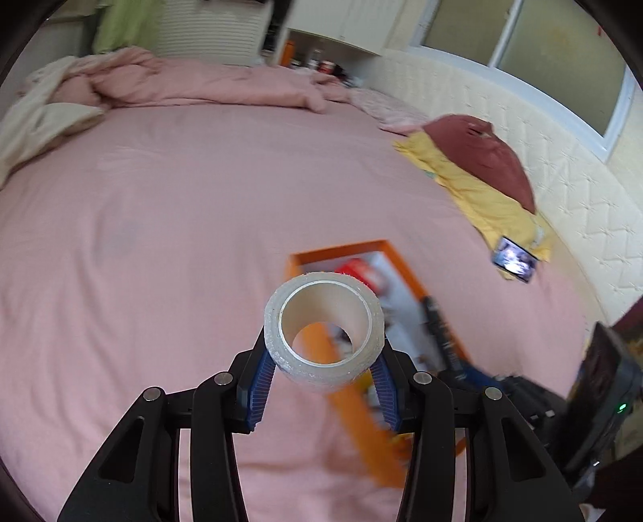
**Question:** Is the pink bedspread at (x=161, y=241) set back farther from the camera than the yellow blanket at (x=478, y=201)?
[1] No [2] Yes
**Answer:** 1

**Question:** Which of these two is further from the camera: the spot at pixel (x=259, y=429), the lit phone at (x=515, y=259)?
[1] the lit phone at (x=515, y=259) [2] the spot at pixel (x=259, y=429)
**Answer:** 1

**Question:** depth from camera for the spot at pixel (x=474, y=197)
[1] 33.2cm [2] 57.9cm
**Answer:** 2

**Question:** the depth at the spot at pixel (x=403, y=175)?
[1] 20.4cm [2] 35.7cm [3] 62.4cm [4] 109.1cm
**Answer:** 3

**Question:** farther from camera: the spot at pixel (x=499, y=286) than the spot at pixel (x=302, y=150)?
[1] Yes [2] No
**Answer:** 2

